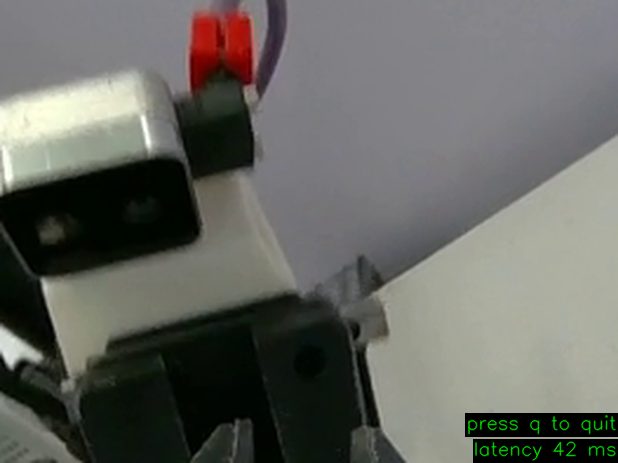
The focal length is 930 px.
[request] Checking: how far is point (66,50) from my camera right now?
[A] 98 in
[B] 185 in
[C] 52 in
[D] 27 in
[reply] D
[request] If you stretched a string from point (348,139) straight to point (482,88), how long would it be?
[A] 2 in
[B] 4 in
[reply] B
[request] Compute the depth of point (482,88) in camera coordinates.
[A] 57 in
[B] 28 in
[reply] B
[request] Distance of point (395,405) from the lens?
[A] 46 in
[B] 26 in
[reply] B
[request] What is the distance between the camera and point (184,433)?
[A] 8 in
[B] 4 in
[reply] A
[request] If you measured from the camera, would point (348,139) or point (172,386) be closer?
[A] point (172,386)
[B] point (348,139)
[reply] A
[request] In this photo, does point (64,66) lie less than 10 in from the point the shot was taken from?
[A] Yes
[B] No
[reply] B
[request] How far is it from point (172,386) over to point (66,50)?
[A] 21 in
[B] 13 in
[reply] A
